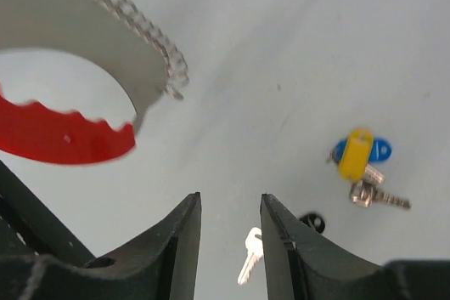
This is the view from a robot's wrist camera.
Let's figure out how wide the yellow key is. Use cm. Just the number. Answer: 2.0
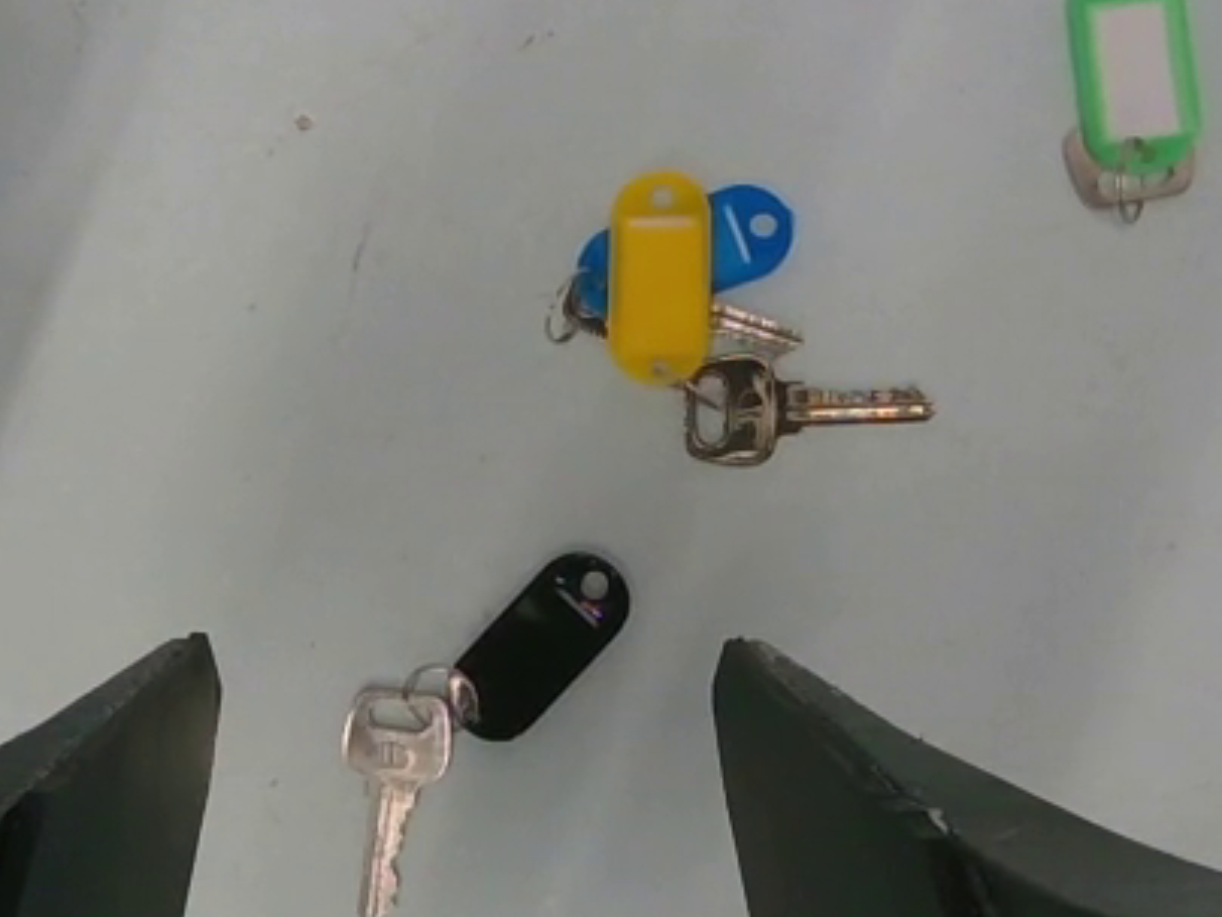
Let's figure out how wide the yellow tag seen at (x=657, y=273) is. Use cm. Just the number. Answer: 2.1
